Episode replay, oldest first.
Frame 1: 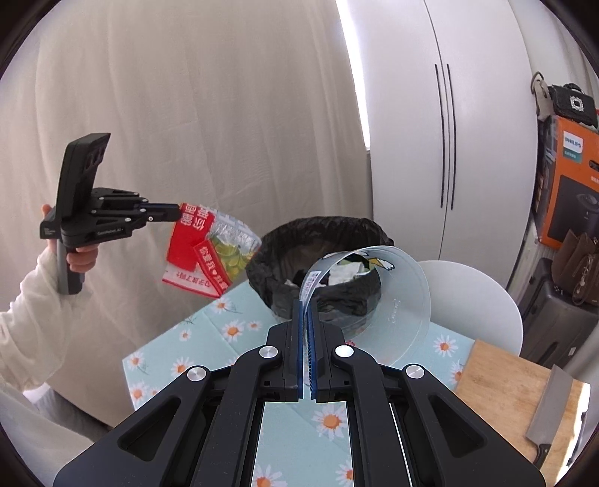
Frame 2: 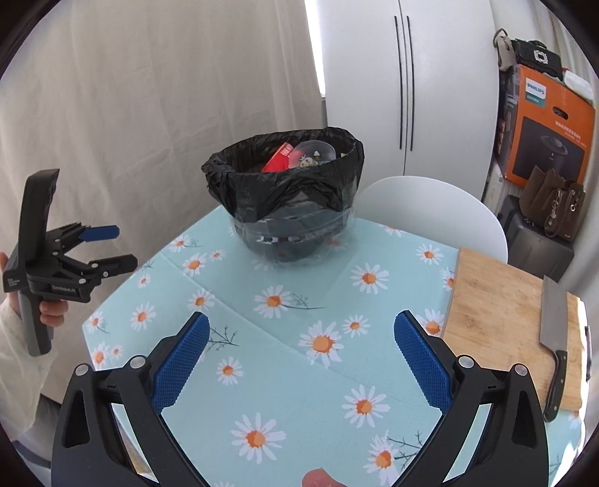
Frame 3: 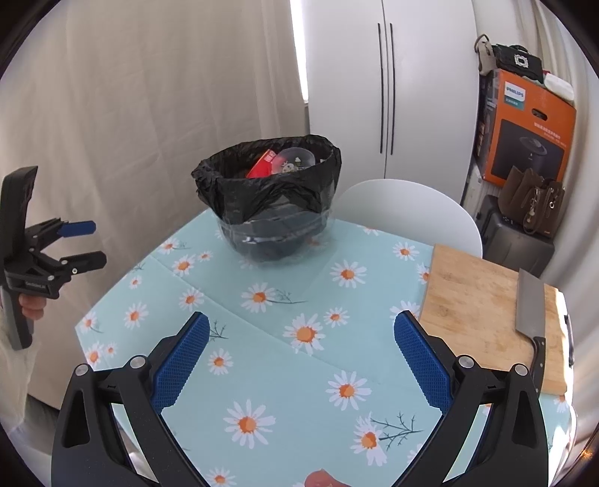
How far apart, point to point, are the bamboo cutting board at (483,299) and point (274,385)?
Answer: 0.360 m
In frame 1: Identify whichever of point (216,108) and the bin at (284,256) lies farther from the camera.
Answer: point (216,108)
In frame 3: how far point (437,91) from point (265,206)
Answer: 1.164 m
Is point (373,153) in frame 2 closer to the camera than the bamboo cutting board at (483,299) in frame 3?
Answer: no
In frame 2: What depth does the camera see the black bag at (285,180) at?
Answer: 0.262 m
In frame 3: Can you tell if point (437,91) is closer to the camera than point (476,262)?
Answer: no
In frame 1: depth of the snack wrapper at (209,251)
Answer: 0.271 m
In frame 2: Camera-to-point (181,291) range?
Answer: 0.392 m
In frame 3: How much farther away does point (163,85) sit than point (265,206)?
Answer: 0.202 m
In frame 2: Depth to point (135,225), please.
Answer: 0.595 m
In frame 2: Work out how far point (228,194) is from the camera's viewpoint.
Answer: 0.310 m
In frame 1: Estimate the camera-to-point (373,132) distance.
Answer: 1.200 m
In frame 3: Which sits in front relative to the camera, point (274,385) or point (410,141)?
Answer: point (274,385)
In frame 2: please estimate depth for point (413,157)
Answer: 1.115 m
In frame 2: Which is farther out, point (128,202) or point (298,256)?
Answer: point (128,202)
